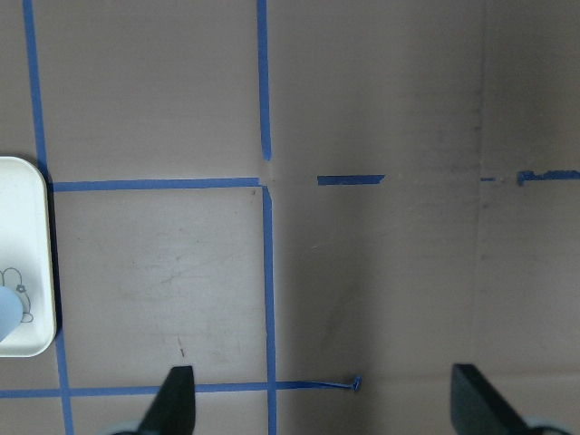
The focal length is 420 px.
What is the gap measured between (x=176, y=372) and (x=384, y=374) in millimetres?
408

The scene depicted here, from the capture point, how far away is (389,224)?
1.542 feet

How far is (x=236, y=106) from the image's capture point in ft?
1.467

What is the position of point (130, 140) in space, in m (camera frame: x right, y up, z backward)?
(-0.175, 0.082, -0.449)

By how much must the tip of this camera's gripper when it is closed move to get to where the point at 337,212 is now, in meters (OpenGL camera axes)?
(0.037, 0.064, -0.306)

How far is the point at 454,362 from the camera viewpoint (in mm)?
495

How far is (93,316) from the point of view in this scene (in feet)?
1.553

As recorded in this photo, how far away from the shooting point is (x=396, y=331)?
48.8cm

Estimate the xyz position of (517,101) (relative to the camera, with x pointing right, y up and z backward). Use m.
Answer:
(0.245, 0.127, -0.457)

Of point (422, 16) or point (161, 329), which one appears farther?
point (161, 329)

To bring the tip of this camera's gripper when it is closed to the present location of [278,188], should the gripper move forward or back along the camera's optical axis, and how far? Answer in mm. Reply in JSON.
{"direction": "forward", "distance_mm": 300}

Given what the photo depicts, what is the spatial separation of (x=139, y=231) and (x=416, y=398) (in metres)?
0.377

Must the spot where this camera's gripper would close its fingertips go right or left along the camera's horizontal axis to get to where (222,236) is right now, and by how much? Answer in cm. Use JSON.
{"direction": "left", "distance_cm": 9.1}

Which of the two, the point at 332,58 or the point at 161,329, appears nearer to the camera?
the point at 332,58

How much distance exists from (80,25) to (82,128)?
0.342 ft

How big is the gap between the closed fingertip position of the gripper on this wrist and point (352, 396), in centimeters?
37.5

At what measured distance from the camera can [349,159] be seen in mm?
459

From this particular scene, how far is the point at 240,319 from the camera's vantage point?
48.0cm

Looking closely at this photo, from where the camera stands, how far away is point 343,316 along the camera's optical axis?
483 mm

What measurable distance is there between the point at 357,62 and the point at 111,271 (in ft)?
1.155

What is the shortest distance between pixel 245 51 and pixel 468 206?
0.297 meters

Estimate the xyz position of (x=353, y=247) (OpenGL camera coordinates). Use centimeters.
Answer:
(6.8, -3.5, -47.3)

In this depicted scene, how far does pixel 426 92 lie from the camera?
45.2 cm

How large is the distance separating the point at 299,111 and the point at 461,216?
0.216m
